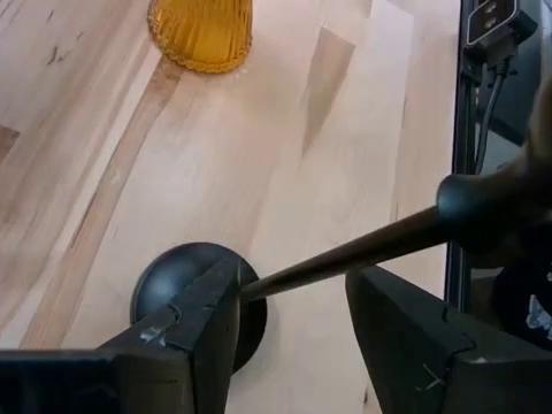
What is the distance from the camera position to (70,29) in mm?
202

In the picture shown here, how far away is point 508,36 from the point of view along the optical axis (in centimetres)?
30.0

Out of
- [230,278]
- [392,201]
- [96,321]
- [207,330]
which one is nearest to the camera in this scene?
[207,330]

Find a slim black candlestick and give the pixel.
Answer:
(351, 248)

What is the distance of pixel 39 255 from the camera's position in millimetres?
170

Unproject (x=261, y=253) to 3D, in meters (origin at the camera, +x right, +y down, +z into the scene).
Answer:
(-0.009, 0.027, 0.215)

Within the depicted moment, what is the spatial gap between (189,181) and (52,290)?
0.285 ft

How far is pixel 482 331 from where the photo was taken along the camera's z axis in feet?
0.210

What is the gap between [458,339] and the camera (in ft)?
0.198

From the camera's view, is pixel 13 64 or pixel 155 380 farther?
pixel 13 64

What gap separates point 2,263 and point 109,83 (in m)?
0.108

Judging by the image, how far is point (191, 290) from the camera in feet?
0.260

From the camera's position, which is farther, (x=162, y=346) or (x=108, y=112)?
(x=108, y=112)

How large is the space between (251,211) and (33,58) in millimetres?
142

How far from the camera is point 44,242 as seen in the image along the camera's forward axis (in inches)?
6.78

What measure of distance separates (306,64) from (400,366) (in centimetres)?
22.9

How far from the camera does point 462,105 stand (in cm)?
31.4

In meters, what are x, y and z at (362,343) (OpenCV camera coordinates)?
(0.021, 0.033, 0.091)
